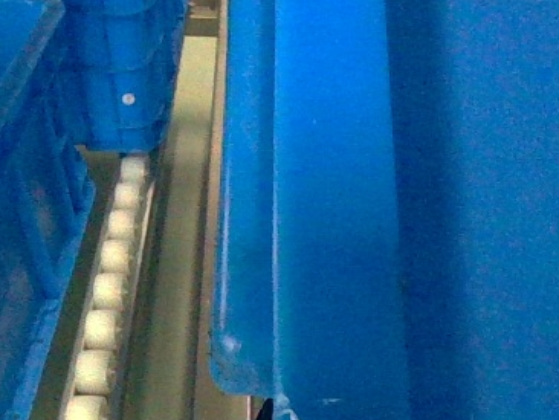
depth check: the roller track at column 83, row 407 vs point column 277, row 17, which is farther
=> From the camera's viewpoint, the farther of the roller track at column 83, row 407 and point column 277, row 17 is the roller track at column 83, row 407.
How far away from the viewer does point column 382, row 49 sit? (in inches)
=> The depth of point column 382, row 49 is 3in.
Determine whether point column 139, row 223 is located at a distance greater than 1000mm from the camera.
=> no
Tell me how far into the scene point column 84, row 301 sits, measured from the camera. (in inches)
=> The camera sees point column 84, row 301 at a depth of 18in.
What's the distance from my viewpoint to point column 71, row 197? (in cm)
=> The range from the camera to point column 71, row 197 is 50cm.
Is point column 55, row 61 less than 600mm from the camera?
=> yes
